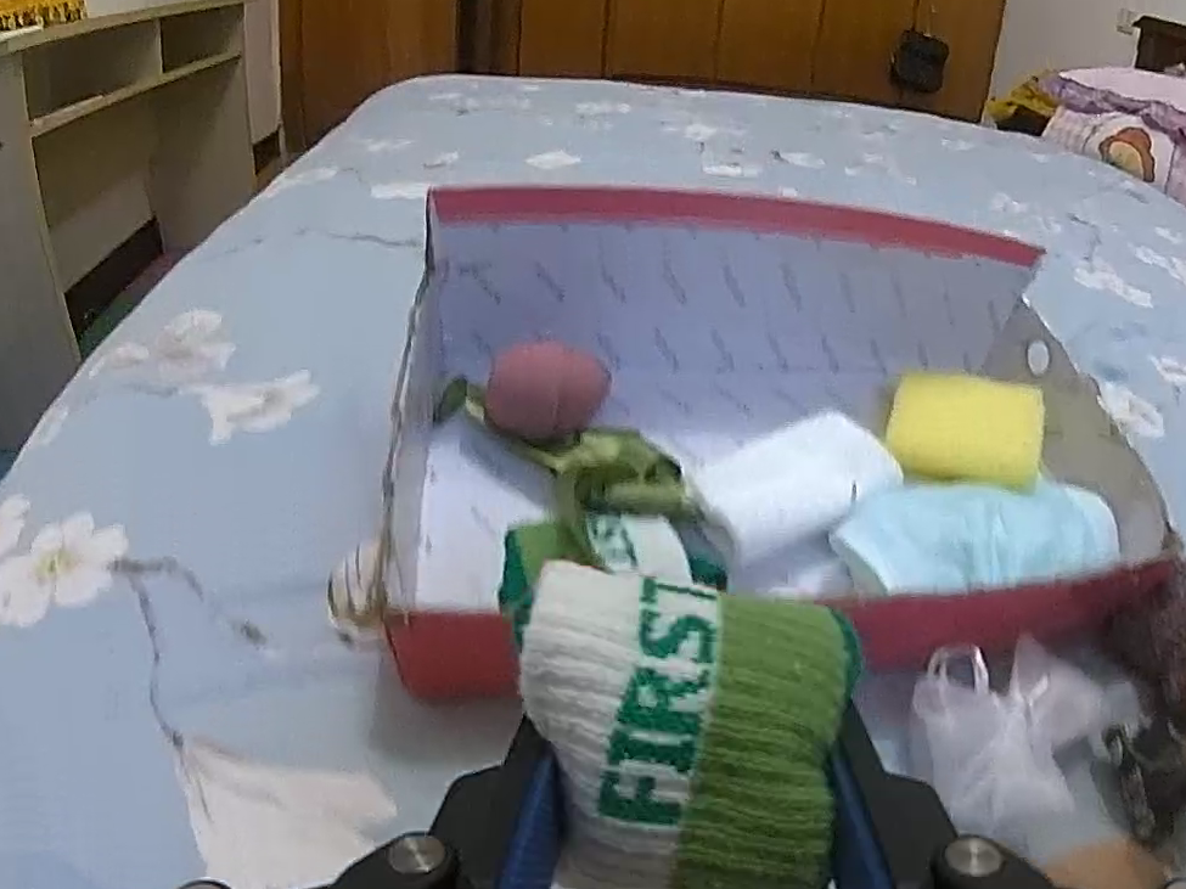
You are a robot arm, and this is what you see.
If this photo were flipped horizontally, which side of the yellow sponge at (965, 425) would the plum-coloured soft ball at (546, 390) appear on, left or right? -> right
Looking from the camera, on which side of the plum-coloured soft ball at (546, 390) would you find the yellow sponge at (965, 425), right or left? -> right
